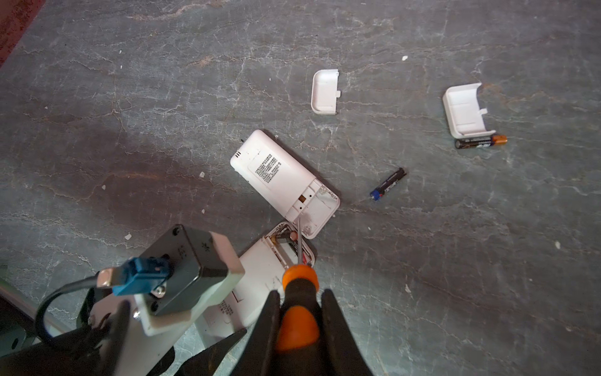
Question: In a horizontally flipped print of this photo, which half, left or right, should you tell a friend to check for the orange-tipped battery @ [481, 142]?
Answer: Left.

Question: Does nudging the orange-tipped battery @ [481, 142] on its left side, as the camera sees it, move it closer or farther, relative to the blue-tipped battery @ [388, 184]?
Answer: Farther.

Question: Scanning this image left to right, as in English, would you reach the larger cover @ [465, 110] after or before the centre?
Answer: After.

